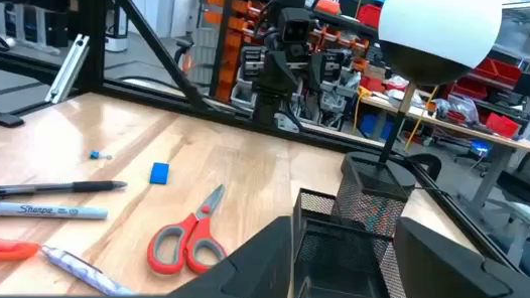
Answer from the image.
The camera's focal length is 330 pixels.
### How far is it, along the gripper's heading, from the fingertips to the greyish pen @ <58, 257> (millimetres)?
131mm

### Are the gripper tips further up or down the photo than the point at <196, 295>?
Up

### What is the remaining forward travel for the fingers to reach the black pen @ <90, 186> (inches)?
9.6in

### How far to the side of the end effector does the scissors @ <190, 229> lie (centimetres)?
14.0cm left

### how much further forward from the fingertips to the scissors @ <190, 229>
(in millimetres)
212mm

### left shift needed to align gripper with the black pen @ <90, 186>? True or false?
True

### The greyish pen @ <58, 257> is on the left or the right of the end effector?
Left

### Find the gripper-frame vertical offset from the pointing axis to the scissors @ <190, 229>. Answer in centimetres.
12.4cm down

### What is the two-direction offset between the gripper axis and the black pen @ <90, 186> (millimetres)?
261mm left; 87mm down

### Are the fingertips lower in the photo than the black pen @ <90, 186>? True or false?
True

